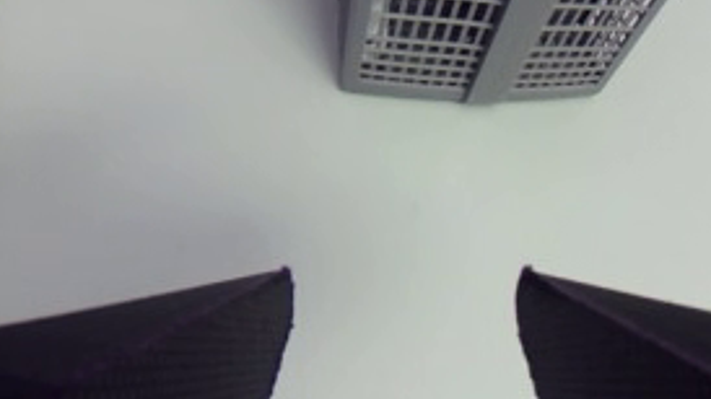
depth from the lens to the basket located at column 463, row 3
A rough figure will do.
The basket located at column 463, row 3 sits about 24 centimeters away.
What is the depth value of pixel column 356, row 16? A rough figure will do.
I'd say 25 centimeters.
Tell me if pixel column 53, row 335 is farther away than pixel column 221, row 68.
No
